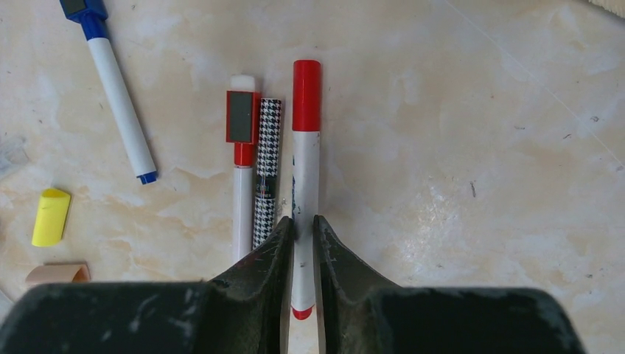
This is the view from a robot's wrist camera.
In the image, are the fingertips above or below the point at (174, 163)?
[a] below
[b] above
[a] below
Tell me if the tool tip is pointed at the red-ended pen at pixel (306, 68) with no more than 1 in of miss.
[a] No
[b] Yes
[a] No
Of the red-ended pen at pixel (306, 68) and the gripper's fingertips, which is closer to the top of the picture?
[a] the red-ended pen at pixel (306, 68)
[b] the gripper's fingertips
[a] the red-ended pen at pixel (306, 68)
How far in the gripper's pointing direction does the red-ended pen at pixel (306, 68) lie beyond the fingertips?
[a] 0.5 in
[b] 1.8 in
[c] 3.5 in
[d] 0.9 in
[b] 1.8 in
